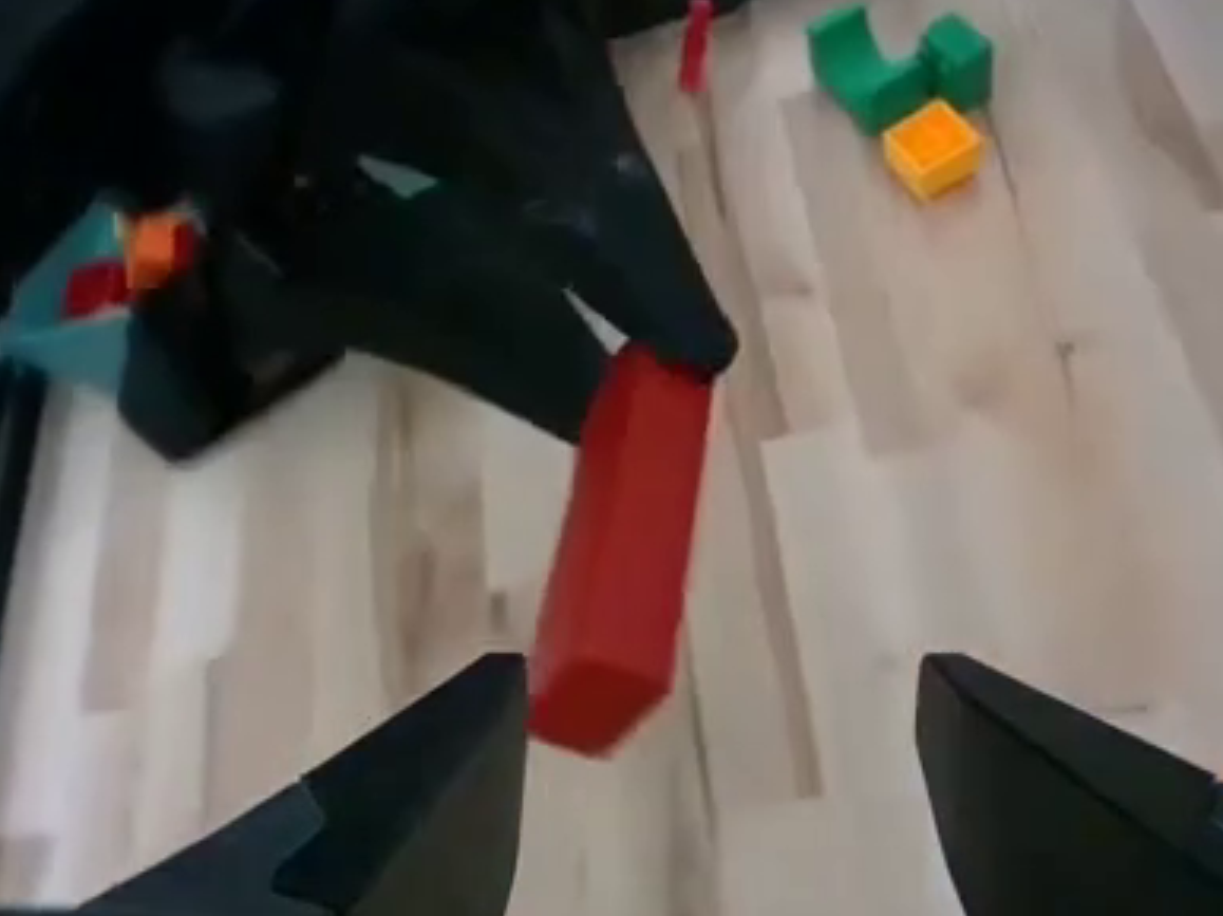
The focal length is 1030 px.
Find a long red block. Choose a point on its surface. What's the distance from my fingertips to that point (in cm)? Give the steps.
Where the fingertips would meet: pixel (728, 693), depth ≈ 11.0 cm
Long red block: pixel (606, 648), depth ≈ 12.9 cm
Forward = object depth - fingertip depth = 12.9 - 11.0 = 1.9 cm
Right of the fingertips ≈ -1.3 cm
Down from the fingertips ≈ -0.2 cm
Straight-line distance = √(forward² + right² + down²) = √(1.9² + (-1.3)² + (-0.2)²) = 2.3 cm
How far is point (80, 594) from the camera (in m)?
0.53
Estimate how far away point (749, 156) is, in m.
0.53
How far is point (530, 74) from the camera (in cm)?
16.4
